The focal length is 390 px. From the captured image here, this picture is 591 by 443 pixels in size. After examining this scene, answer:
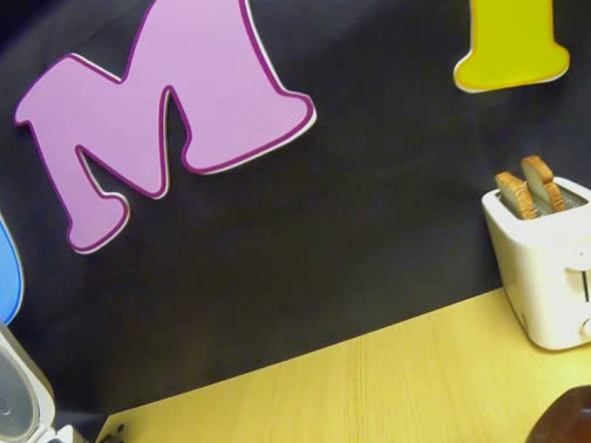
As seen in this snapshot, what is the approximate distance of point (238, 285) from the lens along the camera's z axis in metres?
0.502

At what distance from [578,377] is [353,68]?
17.34 inches

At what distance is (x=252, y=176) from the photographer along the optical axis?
1.425 ft

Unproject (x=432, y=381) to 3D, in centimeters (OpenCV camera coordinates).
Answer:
(14.9, 20.9, 37.8)

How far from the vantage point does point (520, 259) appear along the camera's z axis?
0.313m

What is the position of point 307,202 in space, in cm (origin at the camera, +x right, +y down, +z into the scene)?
(1.4, -2.5, 45.3)

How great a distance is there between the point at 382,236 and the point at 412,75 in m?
0.228

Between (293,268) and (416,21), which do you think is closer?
(416,21)

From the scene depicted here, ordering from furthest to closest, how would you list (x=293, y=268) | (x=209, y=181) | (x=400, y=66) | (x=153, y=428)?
(x=153, y=428), (x=293, y=268), (x=209, y=181), (x=400, y=66)

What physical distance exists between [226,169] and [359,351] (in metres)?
0.335

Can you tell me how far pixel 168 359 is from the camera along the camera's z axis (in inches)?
22.50

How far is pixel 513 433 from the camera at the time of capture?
0.816ft

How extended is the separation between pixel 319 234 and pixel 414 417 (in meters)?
0.269

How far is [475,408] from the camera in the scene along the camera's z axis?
304mm

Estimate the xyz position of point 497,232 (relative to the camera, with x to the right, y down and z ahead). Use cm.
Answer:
(22.1, 0.9, 37.5)

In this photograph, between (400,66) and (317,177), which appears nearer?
(400,66)

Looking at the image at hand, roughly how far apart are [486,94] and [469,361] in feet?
1.209

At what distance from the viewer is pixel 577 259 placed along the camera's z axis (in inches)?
10.64

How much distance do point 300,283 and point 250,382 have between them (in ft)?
0.728

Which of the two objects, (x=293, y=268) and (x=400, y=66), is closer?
(x=400, y=66)

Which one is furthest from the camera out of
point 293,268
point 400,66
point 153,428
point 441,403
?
point 153,428

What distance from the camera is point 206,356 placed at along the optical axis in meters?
0.566

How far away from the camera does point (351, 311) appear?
0.523 metres
